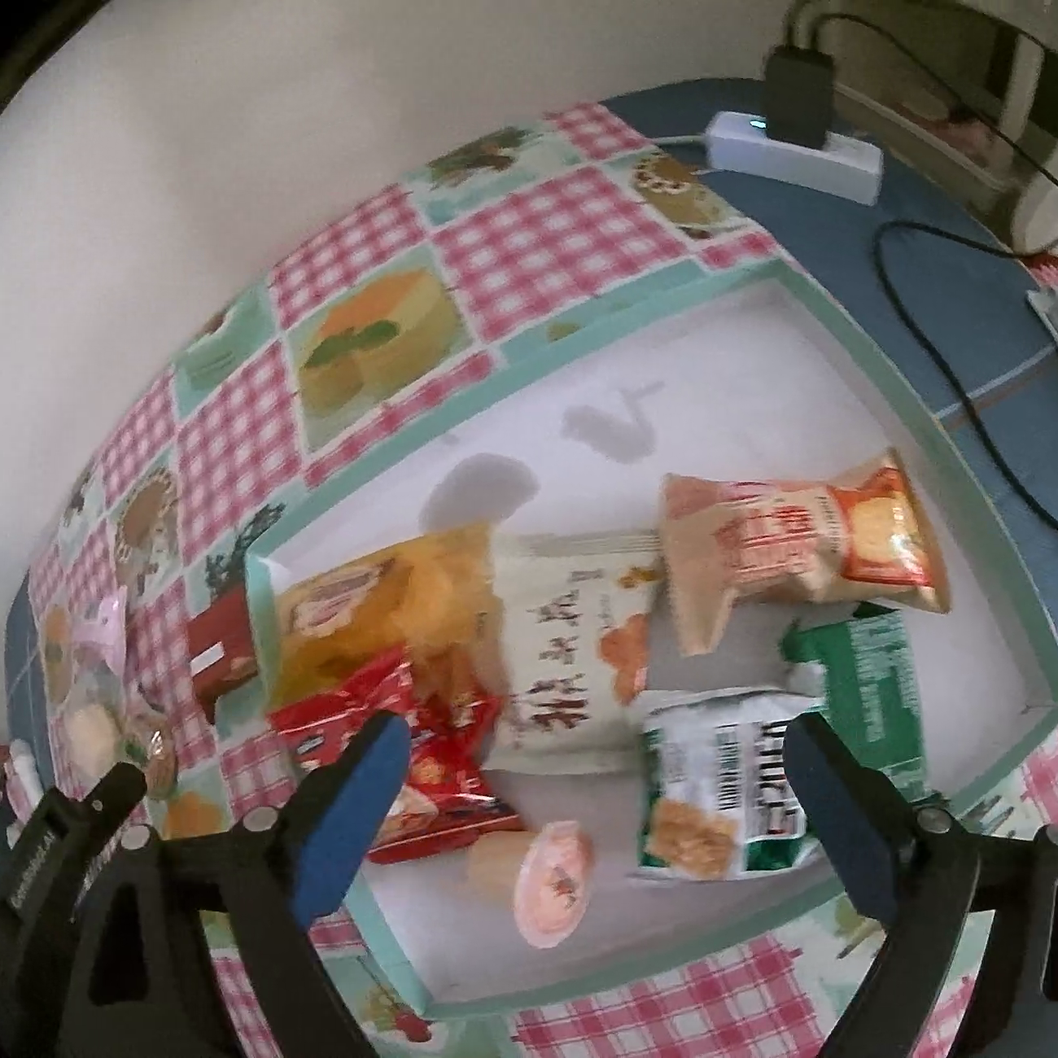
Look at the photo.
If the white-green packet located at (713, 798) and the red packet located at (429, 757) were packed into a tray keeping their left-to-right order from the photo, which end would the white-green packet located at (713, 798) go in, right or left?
right
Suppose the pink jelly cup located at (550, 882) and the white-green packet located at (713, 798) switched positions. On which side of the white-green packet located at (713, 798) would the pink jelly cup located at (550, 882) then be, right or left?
right
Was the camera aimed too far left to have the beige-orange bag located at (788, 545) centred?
yes
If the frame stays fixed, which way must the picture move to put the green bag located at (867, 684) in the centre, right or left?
left
